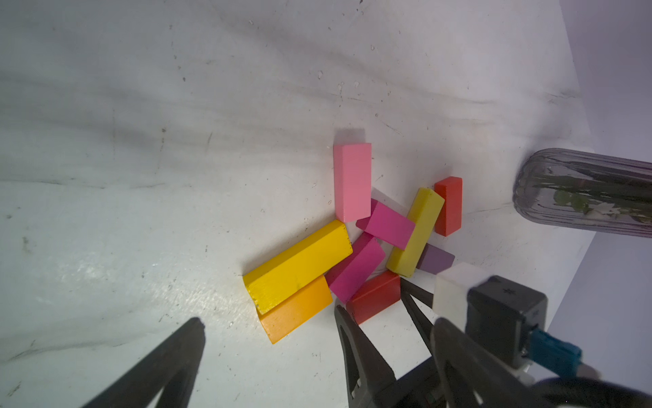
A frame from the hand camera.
Camera view: the magenta block @ (347, 275) left or right of the gripper?
Right.

Estimate how far the shorter orange block @ (313, 298) sits to the left or right of the gripper tips.
Left 0.6 centimetres.

Is the gripper currently to the right of the purple block @ (435, 261), so that it must move left?
No.

The yellow block @ (429, 201) closer than 10 centimetres to the fingertips?
No.

